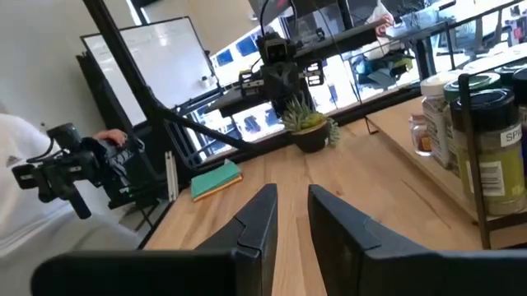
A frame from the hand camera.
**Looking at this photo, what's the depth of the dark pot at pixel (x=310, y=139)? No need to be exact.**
About 0.63 meters

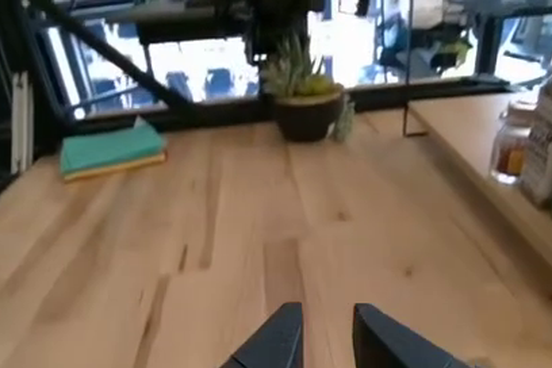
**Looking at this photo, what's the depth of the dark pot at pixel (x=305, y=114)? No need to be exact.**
About 0.57 meters

